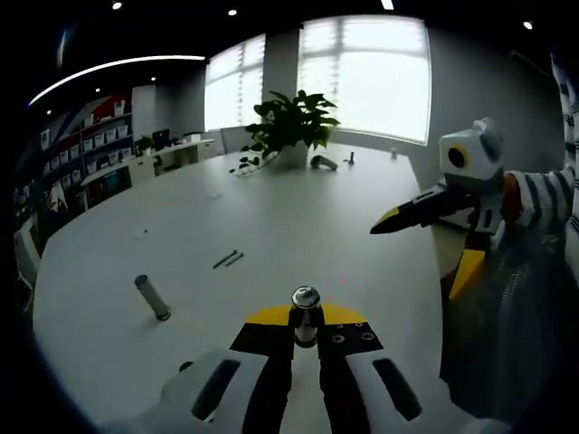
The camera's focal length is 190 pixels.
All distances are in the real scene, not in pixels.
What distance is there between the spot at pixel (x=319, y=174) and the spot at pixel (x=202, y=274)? 0.61 m
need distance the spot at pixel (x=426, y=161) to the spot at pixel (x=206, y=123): 4.23 m
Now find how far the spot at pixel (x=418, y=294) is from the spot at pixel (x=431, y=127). 2.23 m
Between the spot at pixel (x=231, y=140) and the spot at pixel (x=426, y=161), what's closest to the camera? the spot at pixel (x=231, y=140)
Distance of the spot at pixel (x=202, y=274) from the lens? 0.25 m
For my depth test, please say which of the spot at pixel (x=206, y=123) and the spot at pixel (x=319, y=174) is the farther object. the spot at pixel (x=206, y=123)
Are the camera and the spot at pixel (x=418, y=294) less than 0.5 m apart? yes
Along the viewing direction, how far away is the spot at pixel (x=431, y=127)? 1.61 m
